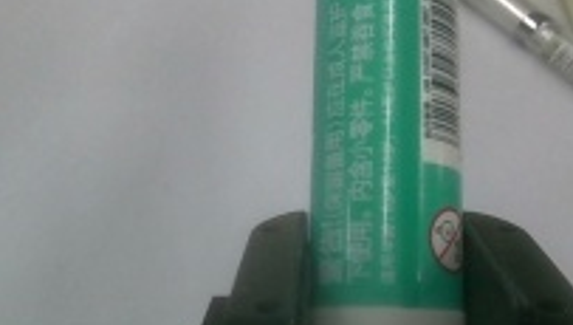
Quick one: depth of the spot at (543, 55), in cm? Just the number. 20.1
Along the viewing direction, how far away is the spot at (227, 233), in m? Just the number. 0.168
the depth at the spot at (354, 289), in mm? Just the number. 89
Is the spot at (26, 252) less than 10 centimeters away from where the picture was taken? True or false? false
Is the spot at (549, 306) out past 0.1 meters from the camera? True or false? false
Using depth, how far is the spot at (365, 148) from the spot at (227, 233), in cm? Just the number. 8.3
